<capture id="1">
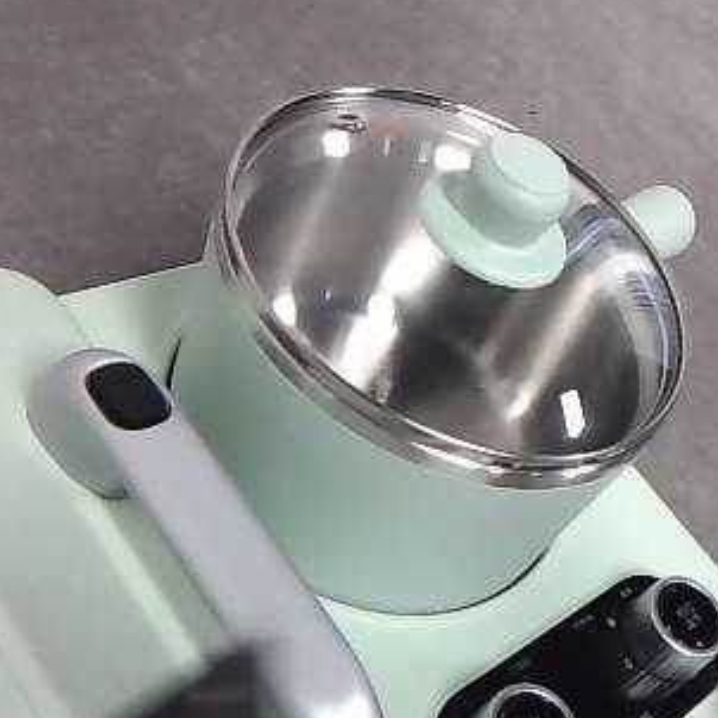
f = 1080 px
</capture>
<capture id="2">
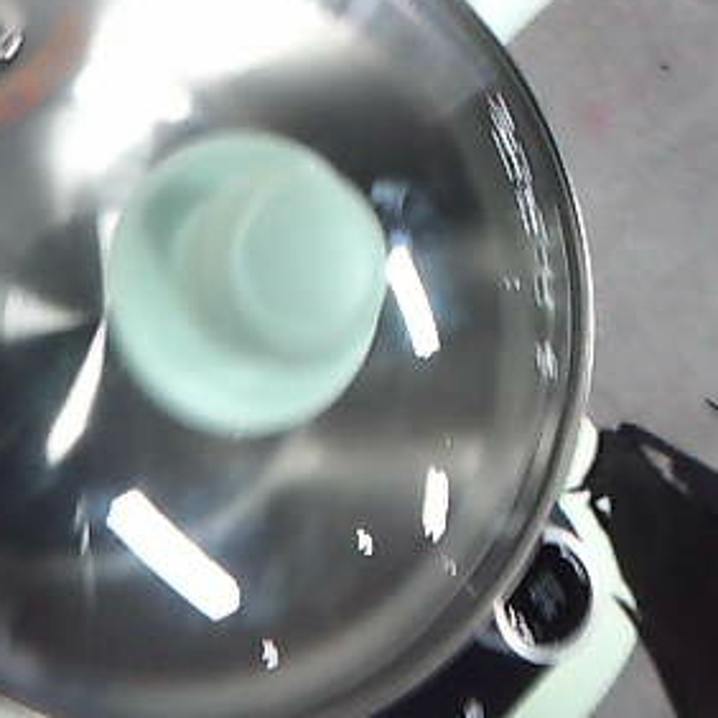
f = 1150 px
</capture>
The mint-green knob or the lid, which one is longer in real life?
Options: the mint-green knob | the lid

the lid

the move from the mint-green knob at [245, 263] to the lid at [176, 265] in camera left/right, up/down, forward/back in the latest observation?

left: 10 mm, then down: 1 mm, then forward: 13 mm

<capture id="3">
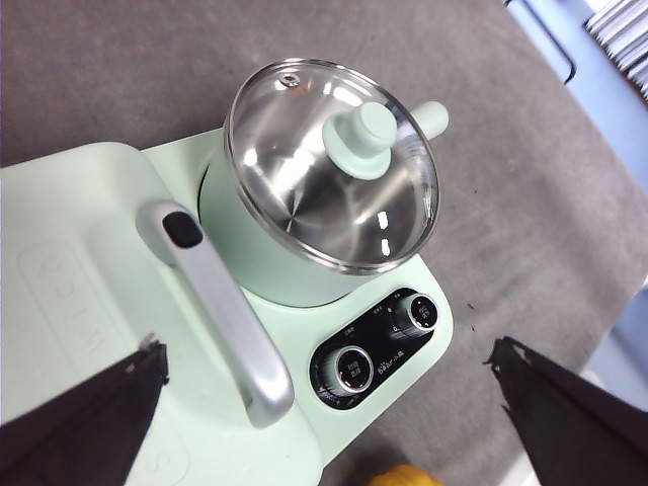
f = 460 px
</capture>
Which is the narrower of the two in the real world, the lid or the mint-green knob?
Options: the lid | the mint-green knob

the mint-green knob

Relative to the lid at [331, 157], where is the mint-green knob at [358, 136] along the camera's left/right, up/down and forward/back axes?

right: 16 mm, then up: 11 mm, then back: 8 mm

